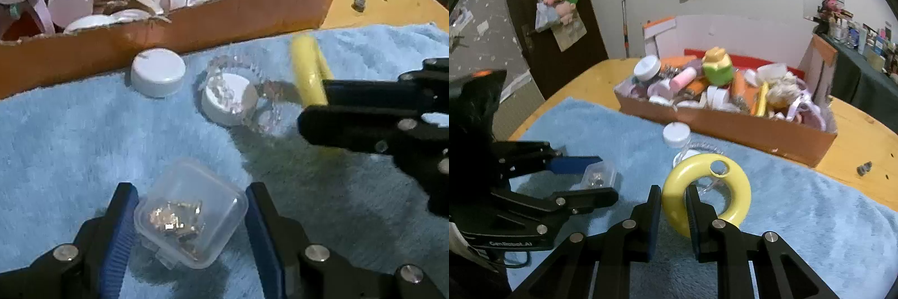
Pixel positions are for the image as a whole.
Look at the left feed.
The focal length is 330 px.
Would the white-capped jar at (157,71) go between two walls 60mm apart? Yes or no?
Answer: Yes
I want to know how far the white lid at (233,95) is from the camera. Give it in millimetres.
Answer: 179mm
